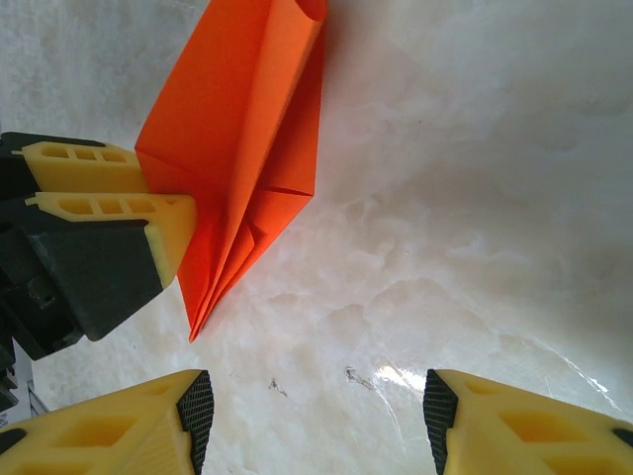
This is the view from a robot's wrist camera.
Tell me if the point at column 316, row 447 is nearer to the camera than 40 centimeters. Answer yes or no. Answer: yes
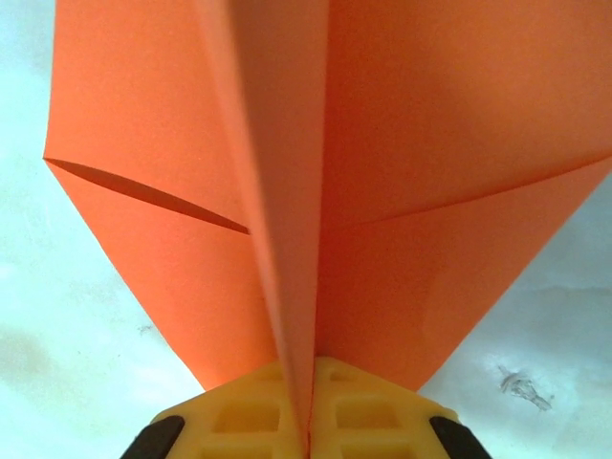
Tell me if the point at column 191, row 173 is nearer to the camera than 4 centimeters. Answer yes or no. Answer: no
